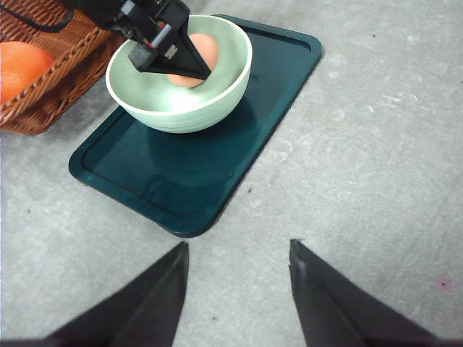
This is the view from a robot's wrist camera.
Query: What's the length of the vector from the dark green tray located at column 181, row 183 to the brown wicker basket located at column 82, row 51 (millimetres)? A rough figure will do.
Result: 166
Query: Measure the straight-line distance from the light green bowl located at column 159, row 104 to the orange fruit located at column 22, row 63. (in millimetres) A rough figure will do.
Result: 132
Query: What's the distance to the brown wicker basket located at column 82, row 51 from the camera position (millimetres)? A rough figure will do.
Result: 323
